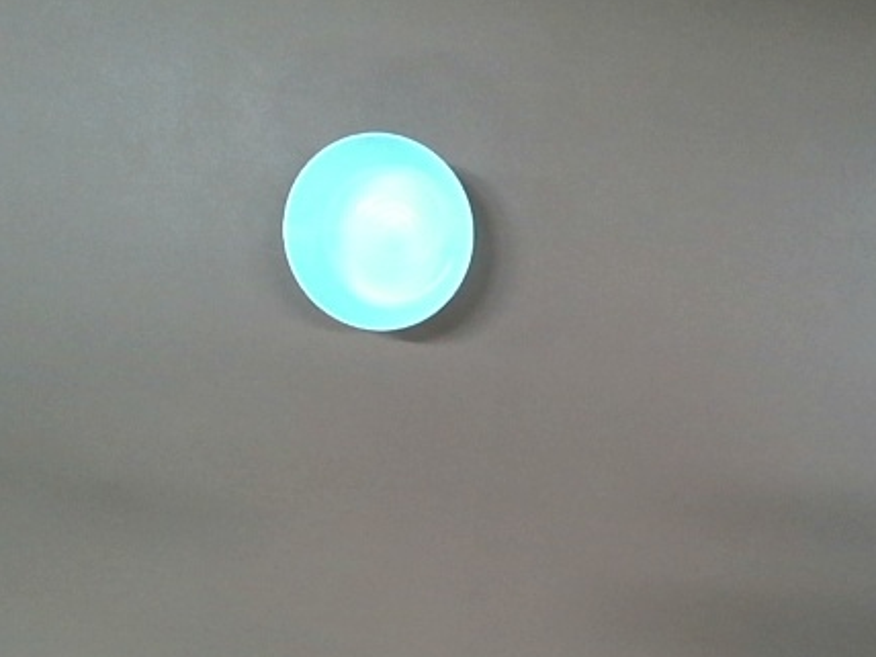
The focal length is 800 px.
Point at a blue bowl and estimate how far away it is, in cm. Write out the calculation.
Position in the image: (377, 211)
Opposite edges: (378, 134), (378, 330)
Span in the image = 330 - 134 = 196 px
Real span ≈ 12.2 cm
Distance from the camera = focal length × real span / span in the image = 800 × 12.2 / 196 = 49.8 cm
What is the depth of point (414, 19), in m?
0.509
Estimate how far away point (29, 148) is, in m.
0.535
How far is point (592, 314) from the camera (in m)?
0.541
